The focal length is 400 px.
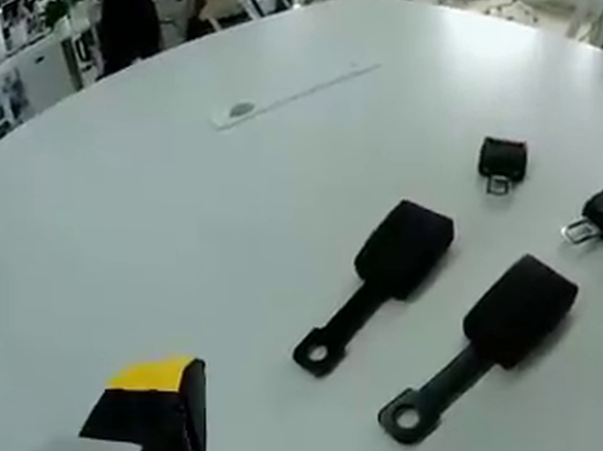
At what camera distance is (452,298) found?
26.4 centimetres

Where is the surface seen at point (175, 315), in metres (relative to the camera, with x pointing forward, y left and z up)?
(0.289, 0.100, -0.068)

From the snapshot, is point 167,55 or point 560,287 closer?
point 560,287

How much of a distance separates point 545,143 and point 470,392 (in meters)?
0.308

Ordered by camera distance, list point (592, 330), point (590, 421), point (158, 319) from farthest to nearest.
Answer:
1. point (158, 319)
2. point (592, 330)
3. point (590, 421)

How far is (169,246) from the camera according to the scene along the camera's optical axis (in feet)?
1.137

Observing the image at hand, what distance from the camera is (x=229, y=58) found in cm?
72.2

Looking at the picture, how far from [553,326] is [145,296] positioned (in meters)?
0.305

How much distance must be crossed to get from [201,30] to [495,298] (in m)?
2.352

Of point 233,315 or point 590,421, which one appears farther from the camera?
point 233,315

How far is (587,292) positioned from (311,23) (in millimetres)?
817

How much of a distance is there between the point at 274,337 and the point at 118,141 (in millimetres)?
411

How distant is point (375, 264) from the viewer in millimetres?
277

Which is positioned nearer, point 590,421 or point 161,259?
point 590,421

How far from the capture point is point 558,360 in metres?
0.207

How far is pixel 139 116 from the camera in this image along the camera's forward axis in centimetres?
58.3

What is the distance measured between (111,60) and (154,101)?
1.808 m

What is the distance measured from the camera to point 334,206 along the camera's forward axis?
1.169 feet

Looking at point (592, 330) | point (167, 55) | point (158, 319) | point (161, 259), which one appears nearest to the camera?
point (592, 330)

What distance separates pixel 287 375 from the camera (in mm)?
246

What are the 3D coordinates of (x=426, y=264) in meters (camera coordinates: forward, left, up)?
(0.276, -0.089, -0.030)

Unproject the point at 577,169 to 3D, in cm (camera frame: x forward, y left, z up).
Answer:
(33.2, -28.1, 5.5)

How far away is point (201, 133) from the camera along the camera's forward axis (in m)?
0.498
